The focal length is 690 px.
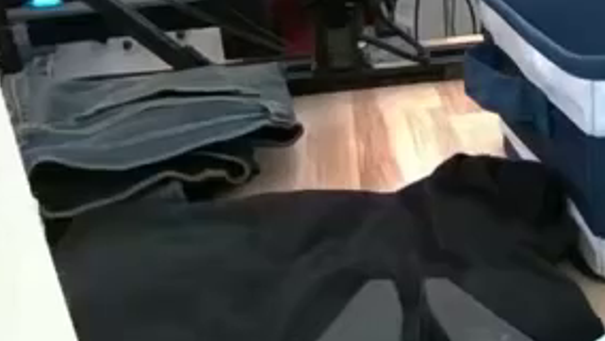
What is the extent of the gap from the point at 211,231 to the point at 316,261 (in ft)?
0.27

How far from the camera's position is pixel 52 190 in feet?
1.56

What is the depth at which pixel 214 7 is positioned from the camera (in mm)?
1083

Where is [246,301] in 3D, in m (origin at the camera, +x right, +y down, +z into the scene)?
(-0.028, 0.066, 0.344)

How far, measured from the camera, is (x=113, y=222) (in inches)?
17.53

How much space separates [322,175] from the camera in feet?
1.75

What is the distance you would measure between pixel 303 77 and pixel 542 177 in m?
0.38

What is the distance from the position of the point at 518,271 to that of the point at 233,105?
298mm

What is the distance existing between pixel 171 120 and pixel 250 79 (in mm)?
108

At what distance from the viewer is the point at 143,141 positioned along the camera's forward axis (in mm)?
526

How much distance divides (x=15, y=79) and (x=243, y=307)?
428 millimetres

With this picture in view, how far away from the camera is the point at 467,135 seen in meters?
0.57

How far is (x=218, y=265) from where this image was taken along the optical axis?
1.240 feet

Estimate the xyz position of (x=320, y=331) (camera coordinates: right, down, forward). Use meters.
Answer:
(0.009, 0.073, 0.310)

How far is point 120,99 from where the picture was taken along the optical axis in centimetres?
60.5

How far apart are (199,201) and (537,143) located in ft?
0.73

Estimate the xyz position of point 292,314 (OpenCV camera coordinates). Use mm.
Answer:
(-4, 68, 325)

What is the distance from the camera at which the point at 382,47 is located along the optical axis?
741 millimetres
